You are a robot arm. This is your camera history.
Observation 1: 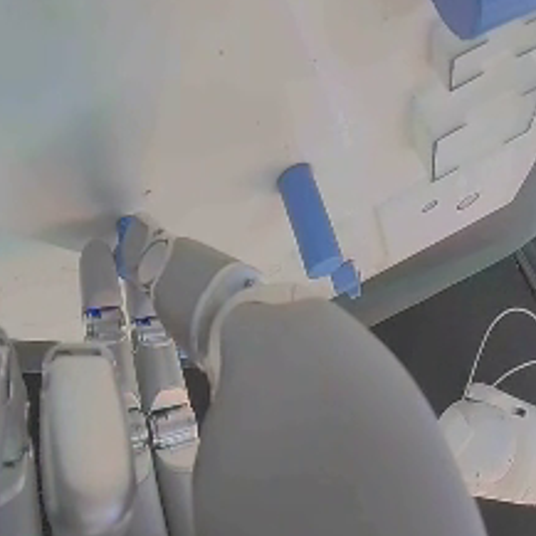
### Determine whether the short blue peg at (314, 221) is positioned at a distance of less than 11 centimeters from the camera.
no

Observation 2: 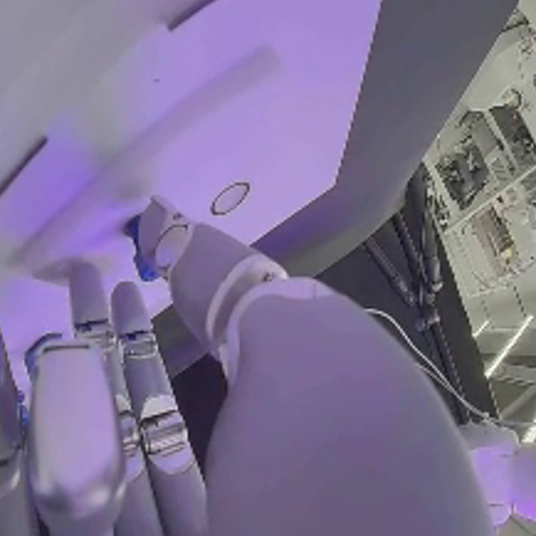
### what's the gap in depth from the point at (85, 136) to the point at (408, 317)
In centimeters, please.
59.1 centimeters

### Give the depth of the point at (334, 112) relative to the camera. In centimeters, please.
17.6 centimeters

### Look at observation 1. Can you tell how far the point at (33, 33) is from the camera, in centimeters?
6.8 centimeters

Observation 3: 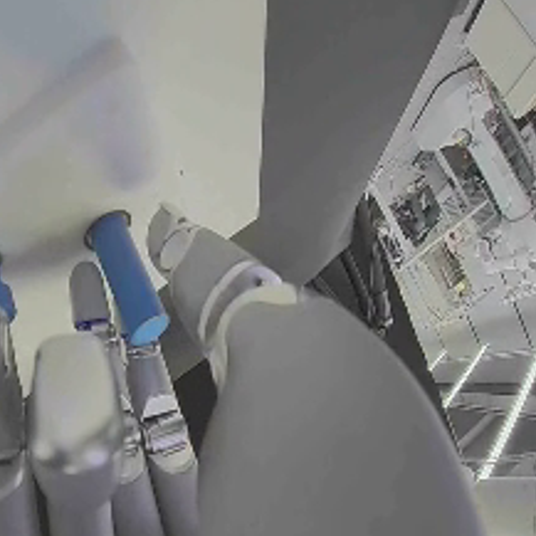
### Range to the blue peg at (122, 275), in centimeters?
11.8 centimeters

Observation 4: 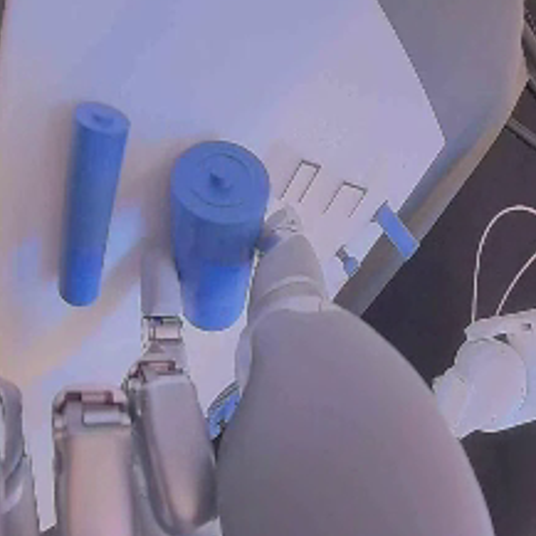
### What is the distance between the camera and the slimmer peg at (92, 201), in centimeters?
7.7 centimeters

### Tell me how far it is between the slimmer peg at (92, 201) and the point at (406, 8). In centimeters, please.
16.5 centimeters

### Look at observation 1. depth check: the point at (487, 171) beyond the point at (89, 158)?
yes

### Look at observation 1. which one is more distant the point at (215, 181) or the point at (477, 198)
the point at (477, 198)

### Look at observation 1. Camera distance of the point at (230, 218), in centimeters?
18.4 centimeters

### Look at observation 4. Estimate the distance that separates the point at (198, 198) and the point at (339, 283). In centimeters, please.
29.9 centimeters

